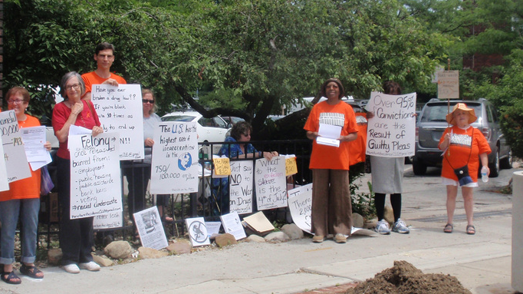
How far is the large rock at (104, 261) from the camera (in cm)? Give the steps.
Edge pixels: (93, 254), (111, 266)
Actual span ≈ 20.9 cm
Span in pixels = √((111 − 93)² + (266 − 254)²) = 22 px
Focal length ≈ 620 px
Depth = focal length × actual span ÷ span in pixels = 620 × 20.9 ÷ 22 = 589.0 cm
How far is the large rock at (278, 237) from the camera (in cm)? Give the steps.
Edge pixels: (264, 239), (288, 236)
Actual span ≈ 29.3 cm
Span in pixels = √((288 − 264)² + (239 − 236)²) = 24 px
Depth = focal length × actual span ÷ span in pixels = 620 × 29.3 ÷ 24 = 756.9 cm
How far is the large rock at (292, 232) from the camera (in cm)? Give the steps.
Edge pixels: (285, 224), (301, 238)
Actual span ≈ 26.0 cm
Span in pixels = √((301 − 285)² + (238 − 224)²) = 21 px
Depth = focal length × actual span ÷ span in pixels = 620 × 26.0 ÷ 21 = 767.6 cm
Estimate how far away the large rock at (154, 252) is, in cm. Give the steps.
Edge pixels: (138, 252), (167, 252)
Actual span ≈ 31.5 cm
Span in pixels = 167 − 138 = 29 px
Depth = focal length × actual span ÷ span in pixels = 620 × 31.5 ÷ 29 = 673.4 cm
